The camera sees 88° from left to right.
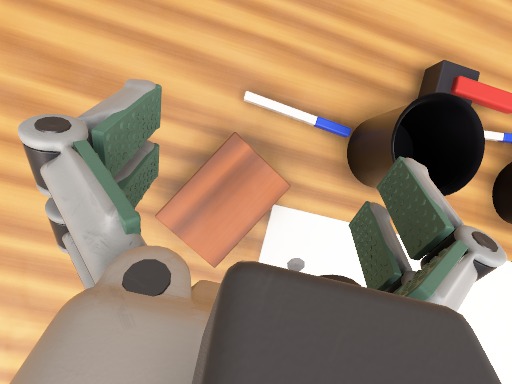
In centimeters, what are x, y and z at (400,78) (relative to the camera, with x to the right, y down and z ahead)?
(19.9, -15.7, 36.4)

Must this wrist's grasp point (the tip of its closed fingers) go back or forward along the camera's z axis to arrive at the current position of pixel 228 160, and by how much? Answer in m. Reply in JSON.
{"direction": "forward", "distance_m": 0.159}

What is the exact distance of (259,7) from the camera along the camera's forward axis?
13.12 inches

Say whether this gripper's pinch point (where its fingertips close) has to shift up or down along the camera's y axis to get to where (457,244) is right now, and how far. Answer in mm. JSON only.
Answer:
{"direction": "down", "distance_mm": 30}

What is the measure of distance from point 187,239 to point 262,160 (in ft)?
0.40

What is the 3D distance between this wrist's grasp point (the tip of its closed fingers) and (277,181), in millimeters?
168

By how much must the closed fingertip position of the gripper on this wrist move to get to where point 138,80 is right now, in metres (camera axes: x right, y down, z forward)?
(-0.055, -0.032, -0.027)

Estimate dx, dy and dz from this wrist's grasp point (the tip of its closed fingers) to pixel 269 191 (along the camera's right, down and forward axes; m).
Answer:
(0.008, 0.013, 0.167)

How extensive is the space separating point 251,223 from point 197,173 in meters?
0.08

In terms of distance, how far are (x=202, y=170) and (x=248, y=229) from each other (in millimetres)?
85

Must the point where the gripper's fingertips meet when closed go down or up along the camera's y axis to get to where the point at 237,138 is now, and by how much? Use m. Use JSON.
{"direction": "up", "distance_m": 0.046}

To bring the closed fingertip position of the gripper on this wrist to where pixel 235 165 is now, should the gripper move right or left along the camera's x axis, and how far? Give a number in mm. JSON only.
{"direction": "left", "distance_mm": 30}

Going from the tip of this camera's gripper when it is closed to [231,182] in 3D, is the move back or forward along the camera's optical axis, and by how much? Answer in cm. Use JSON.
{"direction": "forward", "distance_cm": 16.1}

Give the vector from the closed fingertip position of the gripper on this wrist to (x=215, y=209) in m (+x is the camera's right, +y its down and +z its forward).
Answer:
(-0.053, 0.033, 0.161)

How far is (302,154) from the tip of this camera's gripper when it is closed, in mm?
229

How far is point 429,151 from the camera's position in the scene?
0.34m

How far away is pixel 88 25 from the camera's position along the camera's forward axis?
310mm

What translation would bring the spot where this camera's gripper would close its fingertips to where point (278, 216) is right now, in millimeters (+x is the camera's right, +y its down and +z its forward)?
(23, 46, 218)

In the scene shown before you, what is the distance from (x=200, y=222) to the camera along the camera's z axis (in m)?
0.29

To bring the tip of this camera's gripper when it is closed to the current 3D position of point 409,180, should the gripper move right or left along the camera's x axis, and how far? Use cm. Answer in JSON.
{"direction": "right", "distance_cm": 5.9}
